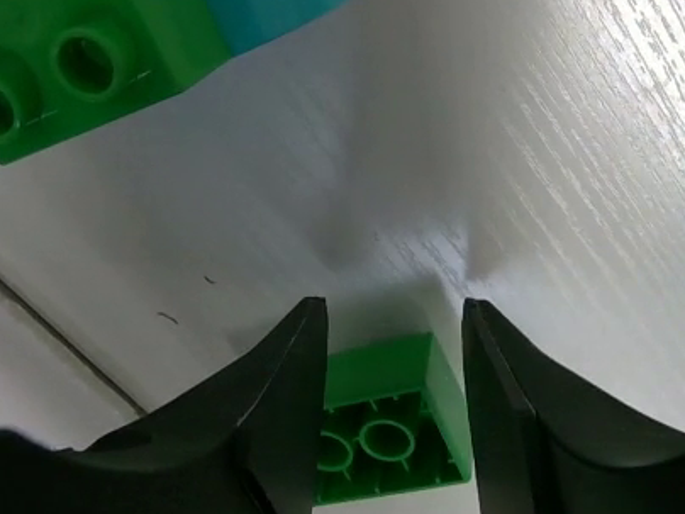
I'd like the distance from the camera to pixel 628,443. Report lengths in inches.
2.7 inches
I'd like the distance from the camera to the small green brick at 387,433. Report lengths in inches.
6.3 inches
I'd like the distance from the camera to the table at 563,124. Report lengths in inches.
5.3 inches
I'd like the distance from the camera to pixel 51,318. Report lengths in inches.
7.3 inches
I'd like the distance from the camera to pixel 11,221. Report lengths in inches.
6.8 inches
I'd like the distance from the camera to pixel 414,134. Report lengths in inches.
5.6 inches
